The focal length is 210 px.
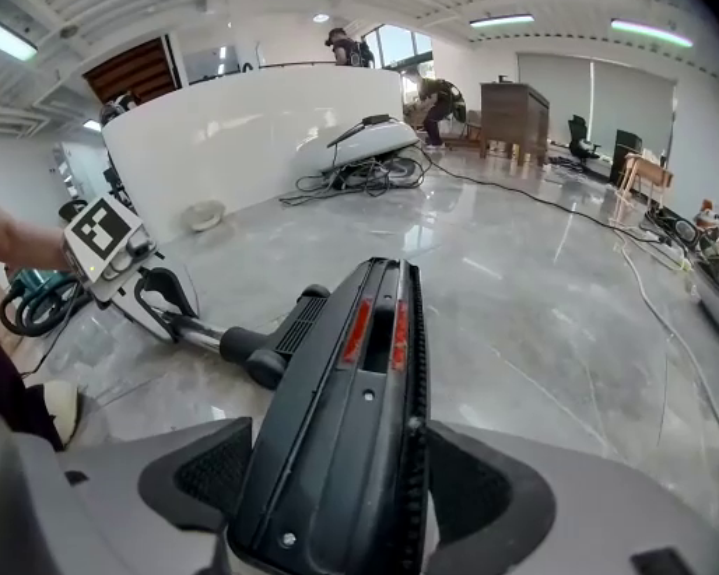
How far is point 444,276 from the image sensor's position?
303 mm

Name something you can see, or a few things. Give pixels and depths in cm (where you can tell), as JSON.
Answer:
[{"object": "curved white partition", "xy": [251, 130], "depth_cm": 73.3}, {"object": "flat black plastic nozzle", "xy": [354, 375]}]

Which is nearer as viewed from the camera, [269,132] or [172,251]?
[172,251]

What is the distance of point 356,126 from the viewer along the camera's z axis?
2.630 ft

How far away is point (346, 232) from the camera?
18.30 inches

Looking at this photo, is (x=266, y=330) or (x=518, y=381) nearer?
(x=518, y=381)

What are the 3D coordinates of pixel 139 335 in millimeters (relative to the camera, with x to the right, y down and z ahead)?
(-379, 69, 249)

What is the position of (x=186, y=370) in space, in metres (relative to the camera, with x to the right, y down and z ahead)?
(-0.209, 0.095, 0.195)

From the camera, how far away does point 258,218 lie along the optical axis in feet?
2.21

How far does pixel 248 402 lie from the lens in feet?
0.54

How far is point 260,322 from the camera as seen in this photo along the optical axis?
254mm

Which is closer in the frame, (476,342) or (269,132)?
(476,342)

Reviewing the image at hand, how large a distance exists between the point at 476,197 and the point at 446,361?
64.9 centimetres

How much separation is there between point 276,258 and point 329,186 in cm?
55.7

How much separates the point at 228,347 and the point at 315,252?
0.26 m

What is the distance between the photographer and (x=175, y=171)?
0.62m

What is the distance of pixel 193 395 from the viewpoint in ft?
0.55

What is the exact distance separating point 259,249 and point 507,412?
506mm
